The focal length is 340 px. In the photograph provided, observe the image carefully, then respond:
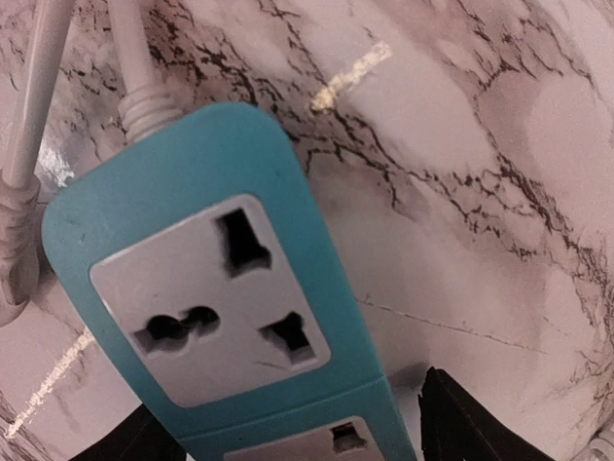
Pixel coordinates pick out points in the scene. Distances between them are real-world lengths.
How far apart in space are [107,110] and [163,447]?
0.090 meters

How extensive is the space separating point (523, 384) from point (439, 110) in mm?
110

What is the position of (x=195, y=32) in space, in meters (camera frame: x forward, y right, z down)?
(0.068, -0.027, -0.047)

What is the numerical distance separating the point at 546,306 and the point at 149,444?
0.129m

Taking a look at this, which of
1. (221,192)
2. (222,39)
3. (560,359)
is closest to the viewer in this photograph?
(221,192)

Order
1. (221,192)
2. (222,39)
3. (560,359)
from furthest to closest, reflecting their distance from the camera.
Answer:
(560,359), (222,39), (221,192)

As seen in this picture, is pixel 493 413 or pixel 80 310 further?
pixel 493 413

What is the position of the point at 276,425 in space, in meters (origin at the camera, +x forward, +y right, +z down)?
(0.060, -0.006, 0.040)

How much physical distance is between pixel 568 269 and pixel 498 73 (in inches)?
2.82

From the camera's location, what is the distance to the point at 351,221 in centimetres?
8.3

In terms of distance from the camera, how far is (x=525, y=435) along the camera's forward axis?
0.117 m

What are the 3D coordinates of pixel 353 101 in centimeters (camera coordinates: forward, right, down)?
(7.5, 1.1, -3.0)

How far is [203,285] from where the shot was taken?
2.03 inches

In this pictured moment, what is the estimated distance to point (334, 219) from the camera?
0.082m

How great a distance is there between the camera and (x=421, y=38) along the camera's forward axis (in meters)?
0.072

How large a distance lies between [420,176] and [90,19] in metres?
0.097

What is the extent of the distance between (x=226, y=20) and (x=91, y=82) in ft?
0.124

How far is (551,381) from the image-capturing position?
0.108 m

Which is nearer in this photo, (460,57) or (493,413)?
(460,57)

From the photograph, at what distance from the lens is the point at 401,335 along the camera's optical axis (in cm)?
9.3

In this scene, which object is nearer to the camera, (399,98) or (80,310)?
(80,310)

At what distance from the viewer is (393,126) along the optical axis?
0.255 ft

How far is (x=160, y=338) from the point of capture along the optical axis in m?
0.057
